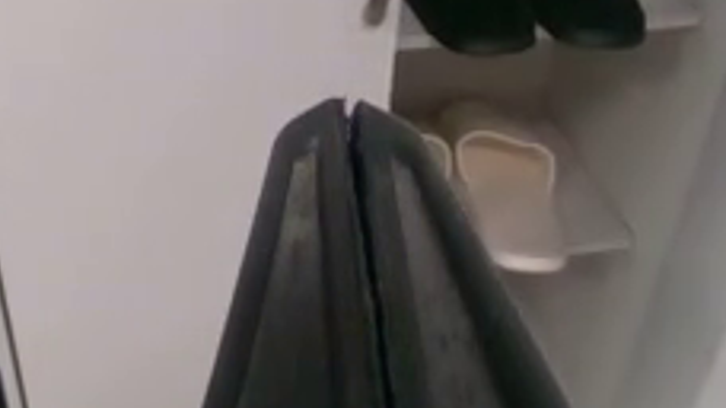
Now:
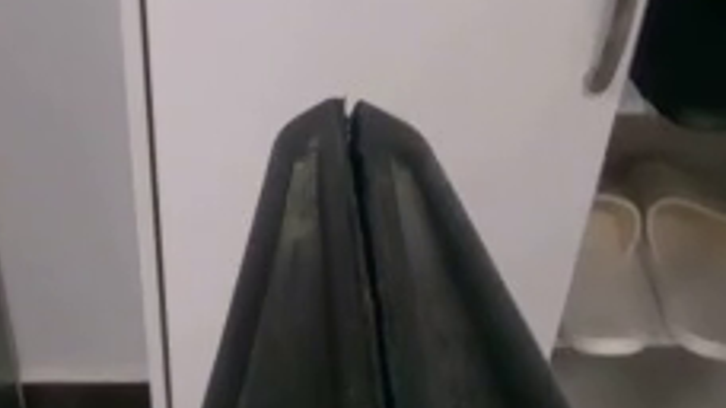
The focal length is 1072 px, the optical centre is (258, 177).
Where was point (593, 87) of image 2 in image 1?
[370, 21]
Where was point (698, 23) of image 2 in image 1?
out of view
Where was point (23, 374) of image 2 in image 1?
out of view
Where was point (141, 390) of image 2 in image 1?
out of view
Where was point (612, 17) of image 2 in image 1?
out of view
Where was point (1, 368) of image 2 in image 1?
out of view
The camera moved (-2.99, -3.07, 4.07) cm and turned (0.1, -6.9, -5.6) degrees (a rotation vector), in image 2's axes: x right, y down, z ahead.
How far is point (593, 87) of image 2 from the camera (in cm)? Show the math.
In image 1: (370, 21)
Lens distortion: small
With the camera's turn undone = (370, 21) rotated by (-0.1, 6.9, 5.6) degrees = (518, 38)
Disparity in x = 518 - 593 = -75 px
Pixels from centre = 518 - 258 = 260 px
Depth = (focal length * move right - pixels from centre * move ahead) / disparity = (1072 * (-2.99) - 260 * 4.07) / (-75) = (-3205.28 - 1058.2) / (-75) = -4263.48 / (-75) = 56.8 cm
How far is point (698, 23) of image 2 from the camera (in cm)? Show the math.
In image 1: out of view, so can't triangulate
Depth by eye: about 72.3 cm
